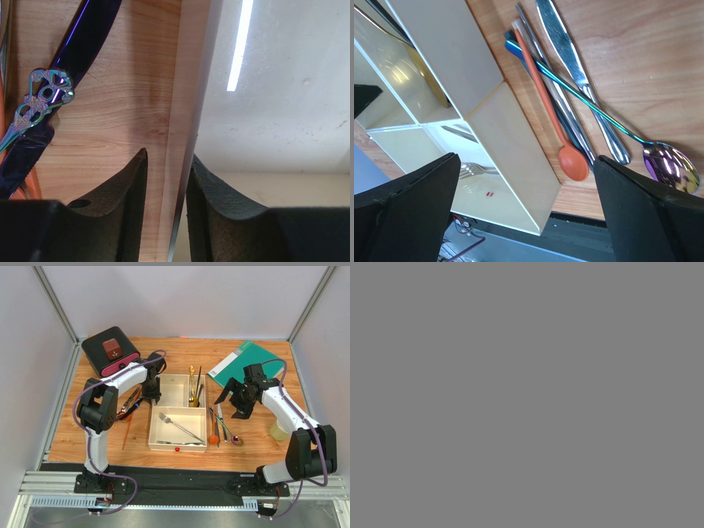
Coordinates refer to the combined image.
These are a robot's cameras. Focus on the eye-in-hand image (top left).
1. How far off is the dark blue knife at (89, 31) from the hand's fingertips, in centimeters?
About 7.7 centimeters from the dark blue knife at (89, 31).
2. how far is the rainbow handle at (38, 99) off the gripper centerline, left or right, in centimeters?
For the rainbow handle at (38, 99): 6.0 centimeters left.
